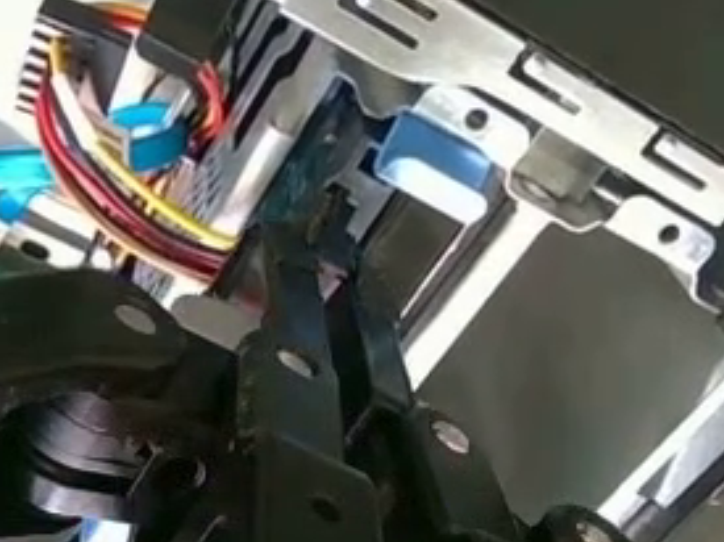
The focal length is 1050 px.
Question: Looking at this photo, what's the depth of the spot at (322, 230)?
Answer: 0.162m

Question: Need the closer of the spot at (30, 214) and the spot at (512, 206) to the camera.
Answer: the spot at (512, 206)

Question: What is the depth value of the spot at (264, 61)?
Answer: 0.207m

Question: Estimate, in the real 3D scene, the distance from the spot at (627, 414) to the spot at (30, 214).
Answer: 0.191m

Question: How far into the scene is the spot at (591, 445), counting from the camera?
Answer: 0.224m

